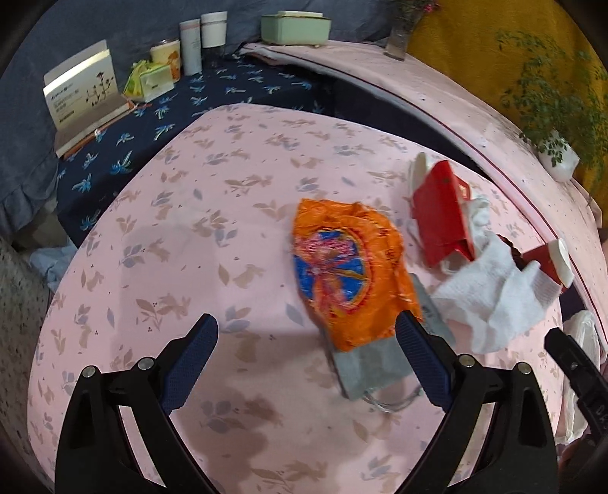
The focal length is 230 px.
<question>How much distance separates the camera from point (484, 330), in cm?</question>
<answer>15.0 cm.</answer>
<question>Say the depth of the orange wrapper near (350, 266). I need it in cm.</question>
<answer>17.7 cm.</answer>
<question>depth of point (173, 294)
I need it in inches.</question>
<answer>6.6 in.</answer>
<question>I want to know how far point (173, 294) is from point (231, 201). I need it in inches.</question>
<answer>4.3 in.</answer>
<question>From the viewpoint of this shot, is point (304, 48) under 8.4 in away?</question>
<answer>No.</answer>
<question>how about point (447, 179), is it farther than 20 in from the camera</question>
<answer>No.</answer>
